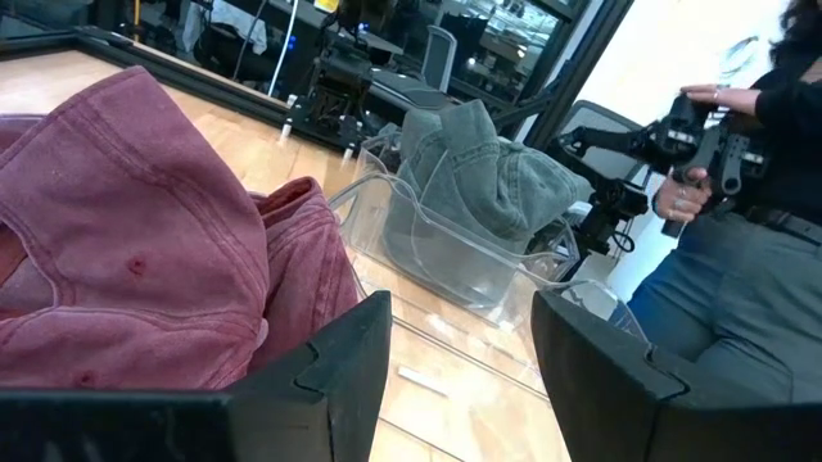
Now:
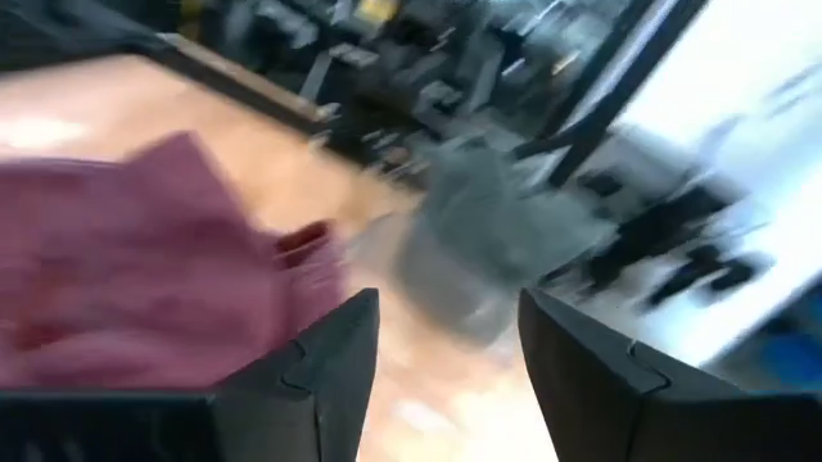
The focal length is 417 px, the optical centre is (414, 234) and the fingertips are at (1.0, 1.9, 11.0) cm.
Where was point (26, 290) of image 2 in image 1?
out of view
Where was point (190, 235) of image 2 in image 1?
[155, 186]
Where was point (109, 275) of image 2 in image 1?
[66, 237]
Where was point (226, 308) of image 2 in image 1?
[209, 263]
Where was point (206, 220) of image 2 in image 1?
[172, 165]
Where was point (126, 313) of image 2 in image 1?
[96, 278]
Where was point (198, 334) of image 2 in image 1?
[180, 294]
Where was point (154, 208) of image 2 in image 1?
[110, 155]
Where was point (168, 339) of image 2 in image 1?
[147, 303]
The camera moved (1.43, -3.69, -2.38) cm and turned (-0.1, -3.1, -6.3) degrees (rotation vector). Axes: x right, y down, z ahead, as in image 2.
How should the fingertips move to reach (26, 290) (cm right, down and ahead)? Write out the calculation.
Same point in image 1: out of view, so can't triangulate
Depth: about 21.8 cm
Right of the camera: about -20.6 cm
Down from the camera: about 3.0 cm
Offset = (right, down, depth) - fingertips = (-20.6, 3.0, 21.8) - (1.0, 1.9, 11.0) = (-21.6, 1.1, 10.8) cm
Would closing now pinch that exact spot? no
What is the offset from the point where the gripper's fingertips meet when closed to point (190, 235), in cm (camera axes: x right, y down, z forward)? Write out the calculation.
Same point in image 1: (155, 186)
Lens distortion: small
Without the rotation = (155, 186) rotated by (0.1, 3.1, 6.3) degrees = (192, 161)
Shift in y = 161 - 235 = -74 px
Pixels from centre = 161 - 234 = -73 px
Depth = (focal length * move down - pixels from centre * move ahead) / shift = (417 * (-3.69) - (-73) * (-2.38)) / (-74) = (-1538.73 - 173.74) / (-74) = -1712.47 / (-74) = 23.1 cm
Right of the camera = (x - centre x) * depth / focal length = (190 - 414) * 23.1 / 417 = -12.4 cm
Down from the camera = (y - centre y) * depth / focal length = (235 - 234) * 23.1 / 417 = 0.1 cm
Offset = (right, down, depth) - fingertips = (-12.4, 0.1, 23.1) - (1.0, 1.9, 11.0) = (-13.4, -1.8, 12.1) cm
Would closing now pinch that exact spot? no
